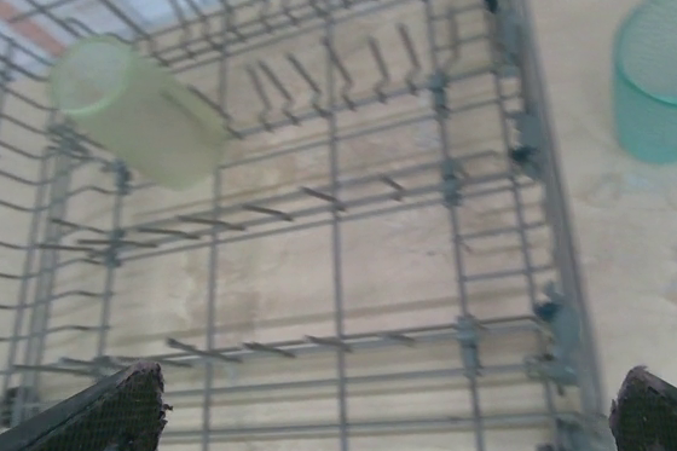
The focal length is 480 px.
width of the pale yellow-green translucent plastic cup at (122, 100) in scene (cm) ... 7.1
